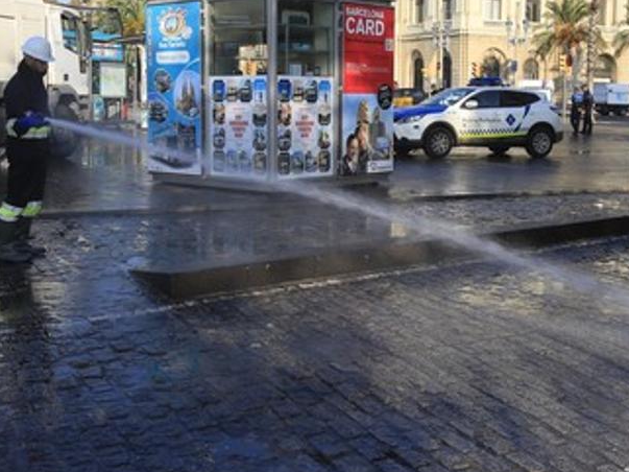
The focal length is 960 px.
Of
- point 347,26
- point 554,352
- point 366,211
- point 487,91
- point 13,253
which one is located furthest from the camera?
point 487,91

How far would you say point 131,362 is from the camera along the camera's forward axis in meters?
5.48

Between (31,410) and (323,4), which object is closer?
(31,410)

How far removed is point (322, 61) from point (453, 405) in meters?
9.98

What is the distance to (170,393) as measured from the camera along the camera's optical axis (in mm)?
4958

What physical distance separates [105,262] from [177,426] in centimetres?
420

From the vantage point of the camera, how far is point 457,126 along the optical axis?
2286cm

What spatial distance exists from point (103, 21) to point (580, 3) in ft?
195

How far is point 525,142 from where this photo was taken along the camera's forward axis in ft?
77.2

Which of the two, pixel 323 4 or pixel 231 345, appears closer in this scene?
pixel 231 345

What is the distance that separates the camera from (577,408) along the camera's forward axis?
478cm

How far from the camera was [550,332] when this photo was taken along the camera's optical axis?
631cm

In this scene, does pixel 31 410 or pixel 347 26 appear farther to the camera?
pixel 347 26

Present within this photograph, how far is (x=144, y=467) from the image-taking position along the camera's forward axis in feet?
13.1

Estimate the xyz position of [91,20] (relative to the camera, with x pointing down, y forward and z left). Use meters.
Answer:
(-5.11, 22.75, 5.29)

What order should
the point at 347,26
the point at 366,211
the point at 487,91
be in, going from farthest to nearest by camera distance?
1. the point at 487,91
2. the point at 347,26
3. the point at 366,211

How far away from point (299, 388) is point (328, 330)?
4.02 ft

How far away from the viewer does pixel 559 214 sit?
38.4 ft

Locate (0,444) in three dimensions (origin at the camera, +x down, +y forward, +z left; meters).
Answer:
(0.90, 4.24, 1.36)

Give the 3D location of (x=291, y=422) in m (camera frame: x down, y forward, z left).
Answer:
(0.87, 4.55, 0.11)

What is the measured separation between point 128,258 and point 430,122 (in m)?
14.9

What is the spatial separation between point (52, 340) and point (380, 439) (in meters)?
2.47

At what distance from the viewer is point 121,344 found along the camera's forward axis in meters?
5.86
